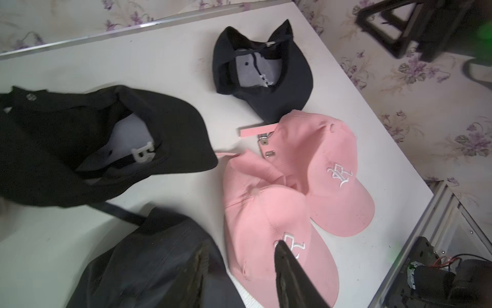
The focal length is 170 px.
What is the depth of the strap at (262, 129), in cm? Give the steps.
Physical size ≈ 8.5 cm
Opposite edges: (239, 133), (276, 127)
Apparent size = √((276 - 239)² + (133 - 127)²) = 37 px
Depth = focal length · physical size / apparent size = 170 · 8.5 / 37 = 39.1 cm
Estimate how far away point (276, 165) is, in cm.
36.5
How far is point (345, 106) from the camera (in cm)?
49.8
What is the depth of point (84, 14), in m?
0.333
